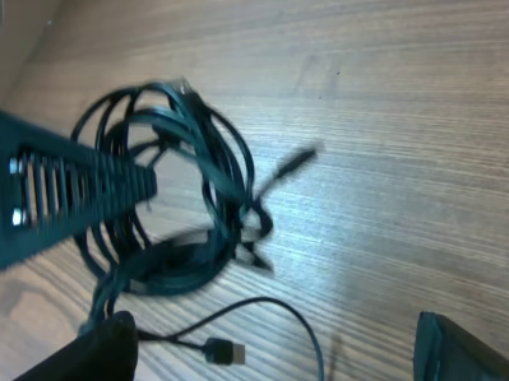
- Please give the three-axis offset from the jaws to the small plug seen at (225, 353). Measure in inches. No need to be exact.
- left 2 inches, down 8 inches, forward 7 inches
